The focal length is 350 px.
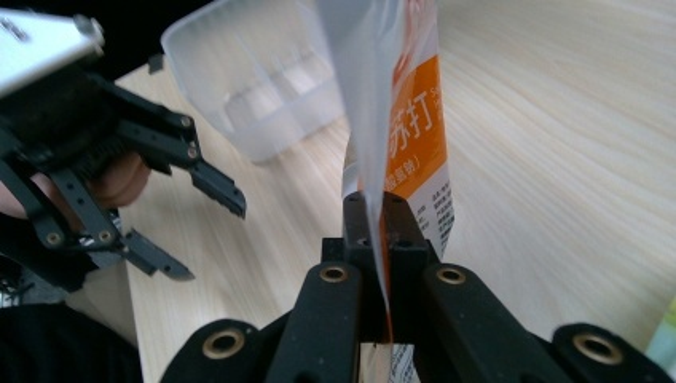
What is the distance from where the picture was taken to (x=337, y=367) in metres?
0.05

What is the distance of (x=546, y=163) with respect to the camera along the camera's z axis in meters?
0.26

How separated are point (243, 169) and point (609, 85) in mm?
325

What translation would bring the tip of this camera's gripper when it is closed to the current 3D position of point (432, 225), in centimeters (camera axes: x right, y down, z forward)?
(3.7, 0.8, 5.4)

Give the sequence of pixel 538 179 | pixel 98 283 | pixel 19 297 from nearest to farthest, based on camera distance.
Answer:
1. pixel 538 179
2. pixel 98 283
3. pixel 19 297

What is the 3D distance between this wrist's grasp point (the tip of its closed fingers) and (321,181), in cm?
19.3

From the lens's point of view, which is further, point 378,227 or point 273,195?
point 273,195

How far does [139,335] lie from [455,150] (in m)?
0.29

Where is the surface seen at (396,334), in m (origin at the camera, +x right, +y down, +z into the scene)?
(0.014, 0.033, 0.080)

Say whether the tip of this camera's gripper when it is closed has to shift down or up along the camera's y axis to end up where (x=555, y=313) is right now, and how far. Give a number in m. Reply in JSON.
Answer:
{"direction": "down", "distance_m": 0.062}

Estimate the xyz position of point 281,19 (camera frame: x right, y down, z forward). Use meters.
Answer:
(-0.061, -0.189, 0.377)

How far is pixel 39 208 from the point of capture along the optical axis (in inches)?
7.04

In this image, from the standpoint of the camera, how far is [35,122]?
6.95 inches

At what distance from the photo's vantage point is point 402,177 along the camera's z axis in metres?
0.13

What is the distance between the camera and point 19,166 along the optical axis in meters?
0.18

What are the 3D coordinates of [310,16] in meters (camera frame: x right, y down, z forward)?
(-0.030, -0.197, 0.385)

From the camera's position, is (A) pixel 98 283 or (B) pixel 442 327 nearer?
(B) pixel 442 327

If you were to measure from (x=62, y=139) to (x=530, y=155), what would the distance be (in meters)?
0.31

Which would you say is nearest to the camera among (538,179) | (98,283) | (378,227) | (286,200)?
(378,227)

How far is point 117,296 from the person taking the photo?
379 mm

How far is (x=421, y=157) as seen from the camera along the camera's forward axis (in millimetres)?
134

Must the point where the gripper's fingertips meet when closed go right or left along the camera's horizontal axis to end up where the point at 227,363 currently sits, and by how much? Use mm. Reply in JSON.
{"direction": "left", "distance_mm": 25}

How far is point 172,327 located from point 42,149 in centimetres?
15.0

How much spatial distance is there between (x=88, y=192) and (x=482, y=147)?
27.2 centimetres

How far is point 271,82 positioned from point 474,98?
0.736 ft

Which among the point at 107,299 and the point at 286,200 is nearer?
the point at 286,200

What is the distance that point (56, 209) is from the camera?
0.19 metres
